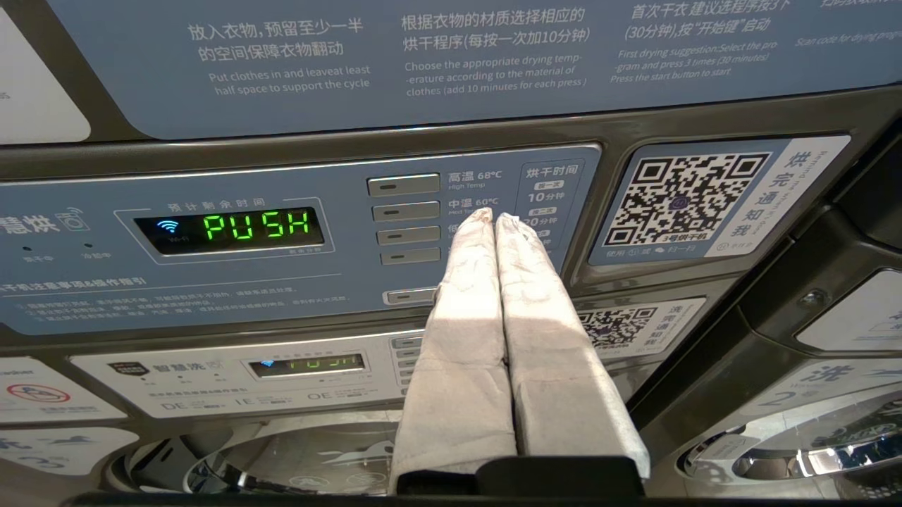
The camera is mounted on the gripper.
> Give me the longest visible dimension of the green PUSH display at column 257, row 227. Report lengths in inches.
2.8 inches.
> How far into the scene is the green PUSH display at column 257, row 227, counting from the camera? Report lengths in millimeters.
191 millimeters.
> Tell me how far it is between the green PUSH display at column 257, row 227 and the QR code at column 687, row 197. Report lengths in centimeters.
19.7 centimeters.
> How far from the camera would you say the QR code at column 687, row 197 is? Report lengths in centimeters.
22.3 centimeters.
